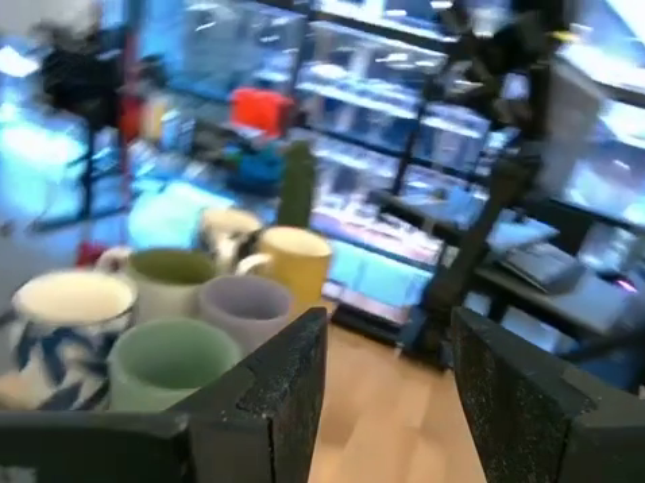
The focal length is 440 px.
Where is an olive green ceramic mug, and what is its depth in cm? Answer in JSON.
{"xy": [167, 271], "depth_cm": 47.5}
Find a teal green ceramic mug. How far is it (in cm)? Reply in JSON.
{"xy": [173, 355], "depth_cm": 34.9}
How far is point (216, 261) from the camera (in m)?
0.521
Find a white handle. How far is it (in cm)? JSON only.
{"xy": [257, 261], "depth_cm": 51.7}
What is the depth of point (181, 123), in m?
2.659
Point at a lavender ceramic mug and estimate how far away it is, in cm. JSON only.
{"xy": [244, 302], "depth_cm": 45.2}
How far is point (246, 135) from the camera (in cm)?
269.1
